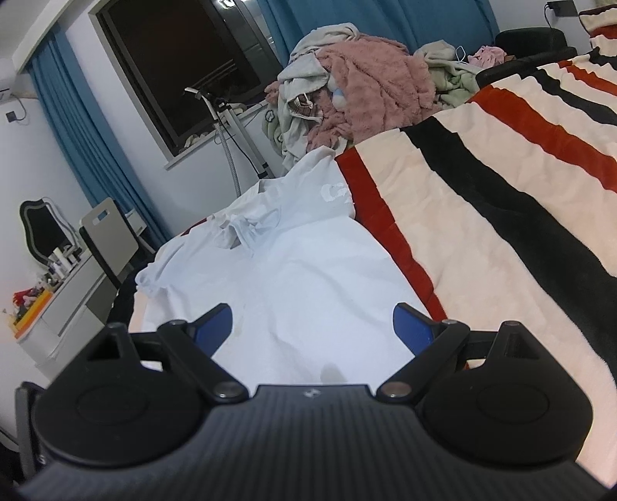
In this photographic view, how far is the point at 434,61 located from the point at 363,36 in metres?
0.377

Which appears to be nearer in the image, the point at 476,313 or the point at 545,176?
the point at 476,313

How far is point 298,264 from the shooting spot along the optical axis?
367mm

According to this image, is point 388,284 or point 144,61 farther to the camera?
point 144,61

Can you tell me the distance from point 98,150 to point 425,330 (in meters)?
2.265

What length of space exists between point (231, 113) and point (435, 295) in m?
1.385

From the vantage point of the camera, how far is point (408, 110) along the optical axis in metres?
1.015

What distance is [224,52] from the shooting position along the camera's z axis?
60.50 inches

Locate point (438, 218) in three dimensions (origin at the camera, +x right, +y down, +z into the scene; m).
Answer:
(0.170, -0.029, 0.366)

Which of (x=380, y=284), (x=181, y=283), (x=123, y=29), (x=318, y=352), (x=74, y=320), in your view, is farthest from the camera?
(x=123, y=29)

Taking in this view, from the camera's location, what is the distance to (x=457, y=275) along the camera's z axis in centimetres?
27.2

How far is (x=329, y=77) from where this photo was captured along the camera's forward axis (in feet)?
3.483

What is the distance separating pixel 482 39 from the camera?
1.295 metres

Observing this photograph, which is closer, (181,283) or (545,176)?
(545,176)

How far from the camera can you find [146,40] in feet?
4.571

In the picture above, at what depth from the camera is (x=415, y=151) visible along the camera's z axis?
50.5 centimetres

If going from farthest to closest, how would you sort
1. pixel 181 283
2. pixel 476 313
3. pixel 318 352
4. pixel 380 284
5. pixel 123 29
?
pixel 123 29 → pixel 181 283 → pixel 380 284 → pixel 318 352 → pixel 476 313

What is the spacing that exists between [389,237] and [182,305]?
356 millimetres

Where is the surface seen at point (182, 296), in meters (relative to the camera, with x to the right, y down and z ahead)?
(-0.238, 0.103, 0.474)

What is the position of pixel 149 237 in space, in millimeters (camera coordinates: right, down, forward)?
(-1215, -15, 1875)

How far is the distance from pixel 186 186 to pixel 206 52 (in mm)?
952

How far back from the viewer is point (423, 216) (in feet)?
1.256

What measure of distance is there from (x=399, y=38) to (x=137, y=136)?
73.03 inches
